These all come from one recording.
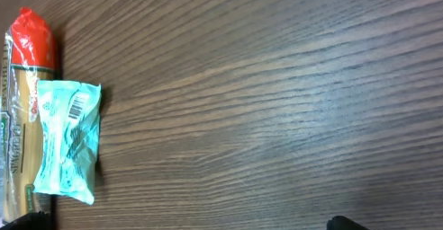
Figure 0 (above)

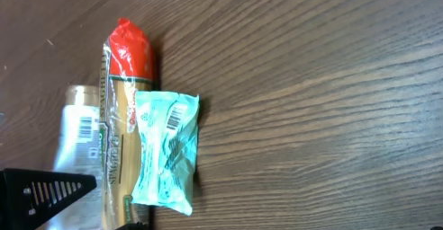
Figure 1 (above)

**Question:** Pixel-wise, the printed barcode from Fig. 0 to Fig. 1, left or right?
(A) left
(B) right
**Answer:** B

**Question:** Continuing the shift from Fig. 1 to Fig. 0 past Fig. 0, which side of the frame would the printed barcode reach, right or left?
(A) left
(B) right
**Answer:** A

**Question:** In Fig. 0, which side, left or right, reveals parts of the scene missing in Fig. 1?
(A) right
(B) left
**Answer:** A

